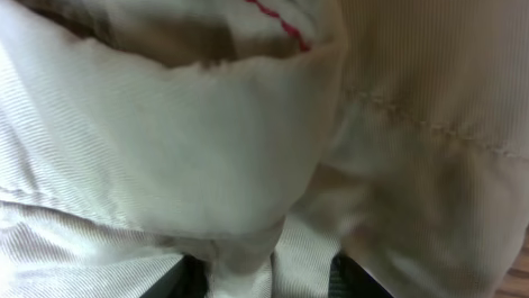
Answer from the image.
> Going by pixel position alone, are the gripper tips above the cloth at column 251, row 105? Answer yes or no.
no
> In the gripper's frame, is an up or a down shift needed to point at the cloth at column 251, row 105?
up
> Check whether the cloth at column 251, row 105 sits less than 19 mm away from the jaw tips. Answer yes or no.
no
